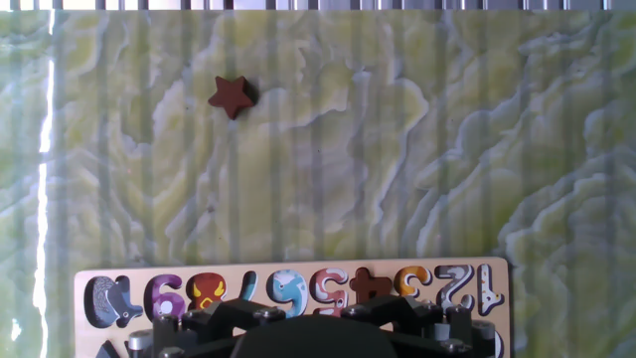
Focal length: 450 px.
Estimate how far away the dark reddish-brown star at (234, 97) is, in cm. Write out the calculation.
Physical size ≈ 3.6 cm
Opposite edges: (210, 97), (249, 97)
Size in pixels = 249 - 210 = 39 px
Depth = focal length * physical size / size in pixels = 450 * 3.6 / 39 = 41.5 cm
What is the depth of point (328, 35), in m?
0.42
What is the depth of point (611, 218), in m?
0.43
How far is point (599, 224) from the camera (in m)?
0.43
